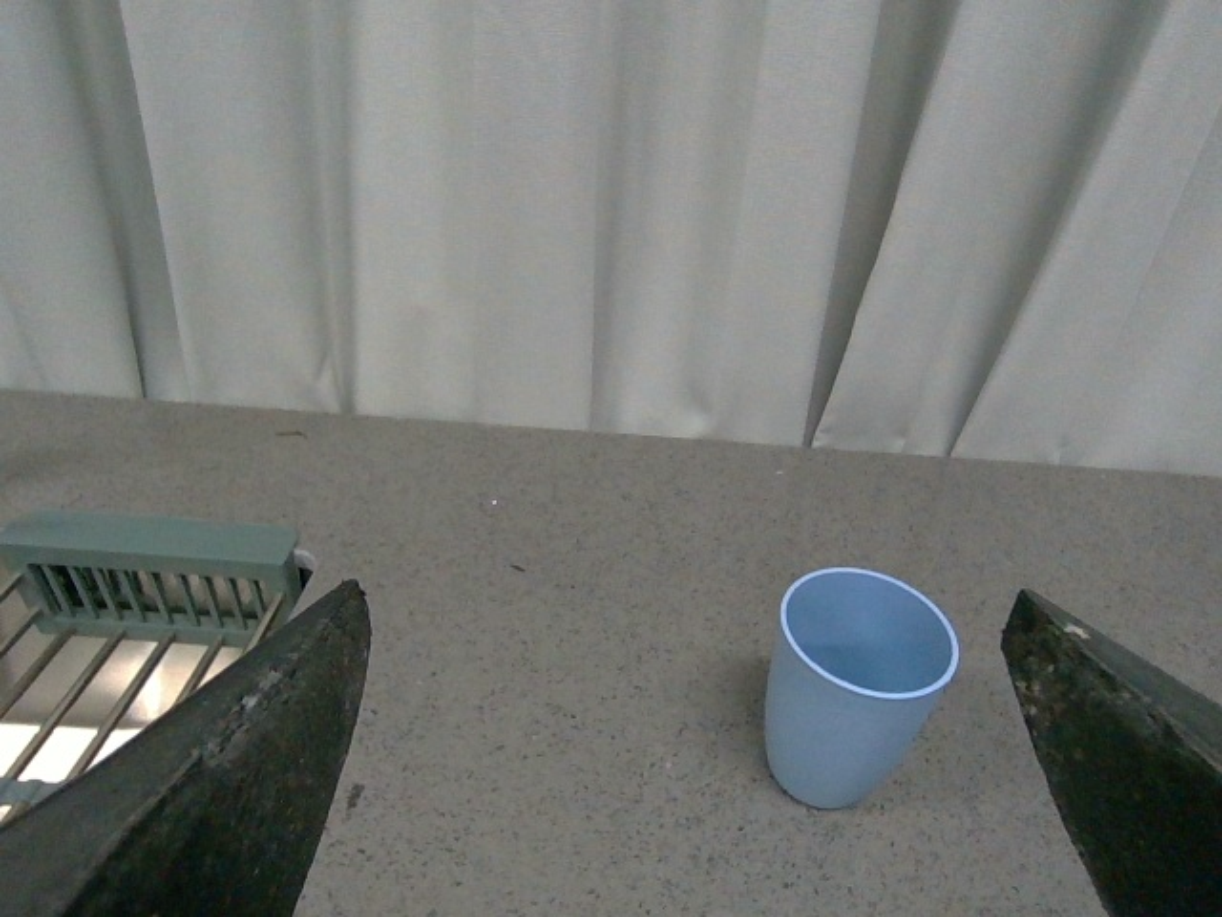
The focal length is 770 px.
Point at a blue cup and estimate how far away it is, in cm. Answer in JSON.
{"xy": [863, 667], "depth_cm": 38.6}
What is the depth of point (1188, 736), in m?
0.07
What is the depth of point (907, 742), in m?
0.34
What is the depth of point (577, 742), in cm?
40.0
